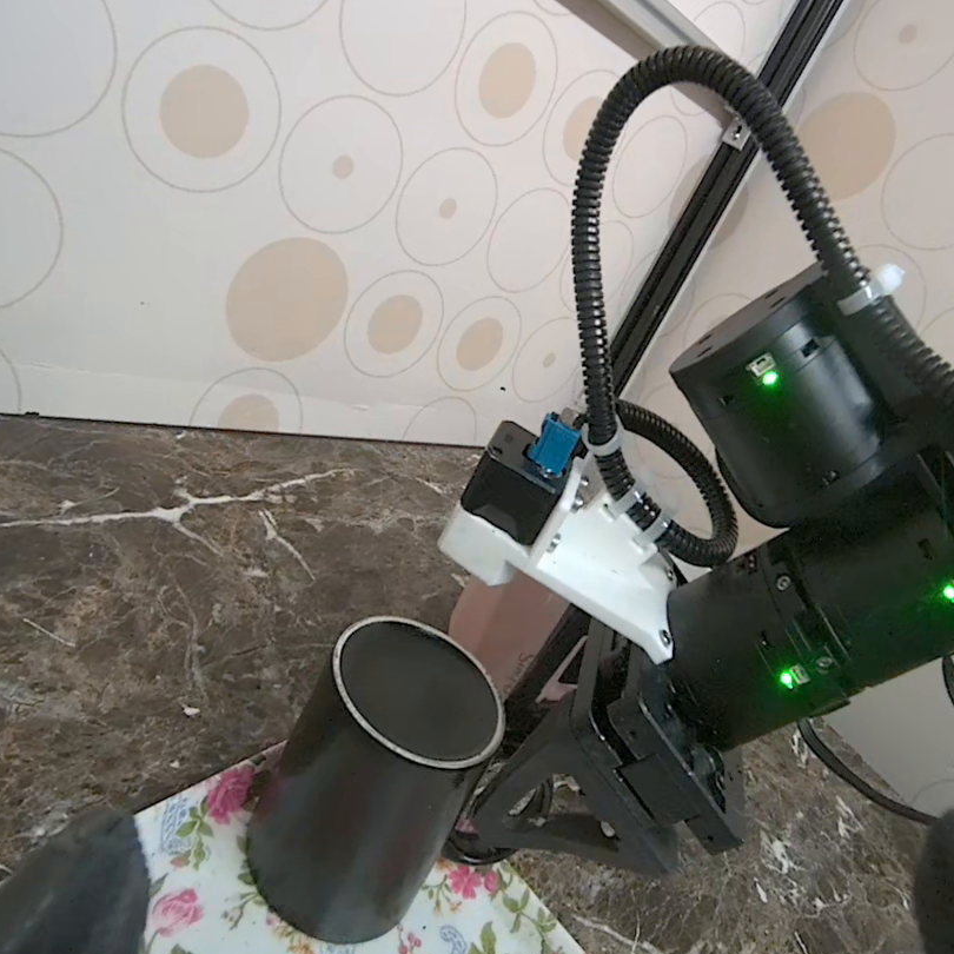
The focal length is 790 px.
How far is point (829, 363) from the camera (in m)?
0.243
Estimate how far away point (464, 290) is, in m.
0.761
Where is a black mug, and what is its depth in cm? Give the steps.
Position in the image: (393, 736)
Endpoints: (287, 739), (454, 823)
Size in pixels = sqrt((454 - 287)^2 + (823 - 739)^2) = 187 px
True size: about 7.4 cm
Depth = focal length * true size / size in pixels = 790 * 7.4 / 187 = 31.3 cm
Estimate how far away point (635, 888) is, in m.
0.437
